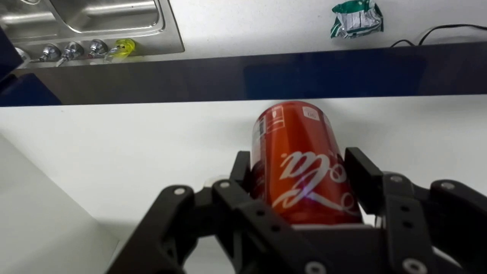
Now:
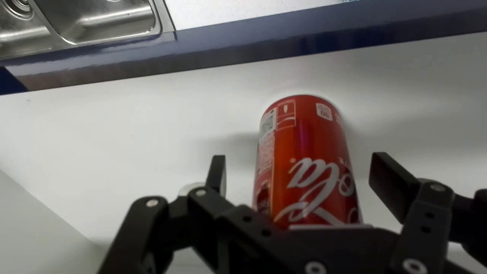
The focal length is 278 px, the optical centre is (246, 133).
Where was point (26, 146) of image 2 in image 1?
[53, 143]
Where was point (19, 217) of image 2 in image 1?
[41, 198]
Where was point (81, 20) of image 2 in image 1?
[87, 9]
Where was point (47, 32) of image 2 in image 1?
[52, 18]
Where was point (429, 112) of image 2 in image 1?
[363, 144]
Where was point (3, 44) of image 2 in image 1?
[9, 26]
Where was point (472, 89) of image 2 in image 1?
[391, 131]
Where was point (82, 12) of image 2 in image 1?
[88, 2]
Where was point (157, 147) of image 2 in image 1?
[160, 152]
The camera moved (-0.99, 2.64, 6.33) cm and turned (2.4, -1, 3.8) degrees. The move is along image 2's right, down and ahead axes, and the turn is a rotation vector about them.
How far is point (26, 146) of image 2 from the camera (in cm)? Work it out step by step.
Match in image 1: (53, 143)
Lens distortion: small
Corrected for the turn = (53, 143) rotated by (-2.4, 1, -3.8) degrees = (61, 167)
Disparity in x = 61 - 26 = 35 px
Pixels from centre = 61 - 246 = -185 px
Depth = (focal length · move right - pixels from centre · move ahead) / disparity = (278 · (-0.99) - (-185) · 6.33) / 35 = (-275.22 - (-1171.05)) / 35 = 895.83 / 35 = 25.6 cm
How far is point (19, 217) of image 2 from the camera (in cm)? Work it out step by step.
Match in image 1: (41, 198)
Lens distortion: small
Corrected for the turn = (41, 198) rotated by (-2.4, 1, -3.8) degrees = (51, 223)
Disparity in x = 51 - 19 = 32 px
Pixels from centre = 51 - 246 = -195 px
Depth = (focal length · move right - pixels from centre · move ahead) / disparity = (278 · (-0.99) - (-195) · 6.33) / 32 = (-275.22 - (-1234.35)) / 32 = 959.13 / 32 = 30.0 cm
